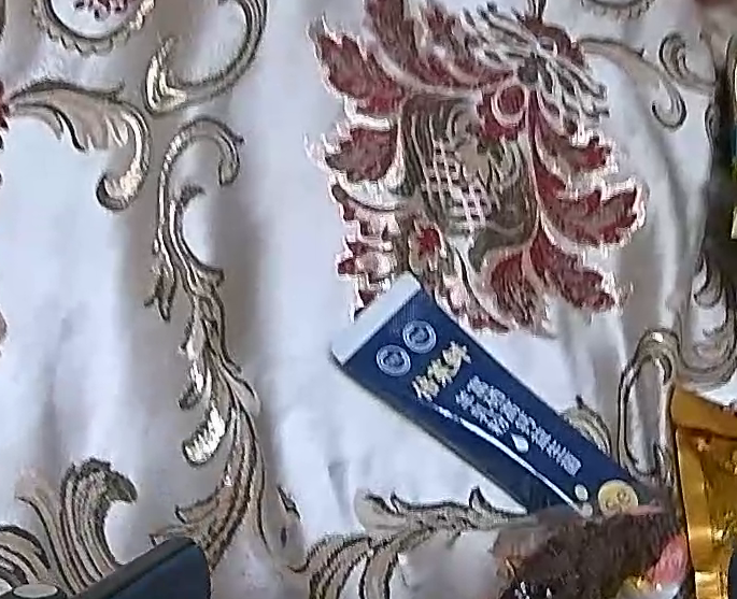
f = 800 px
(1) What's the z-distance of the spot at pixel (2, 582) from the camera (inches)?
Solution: 8 in
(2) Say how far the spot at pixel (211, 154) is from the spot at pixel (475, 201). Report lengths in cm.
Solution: 11 cm
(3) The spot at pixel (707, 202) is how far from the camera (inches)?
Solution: 14 in
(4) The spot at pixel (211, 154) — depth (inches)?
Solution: 12 in
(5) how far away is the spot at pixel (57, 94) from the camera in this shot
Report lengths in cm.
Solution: 30 cm
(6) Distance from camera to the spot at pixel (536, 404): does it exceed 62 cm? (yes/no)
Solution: no
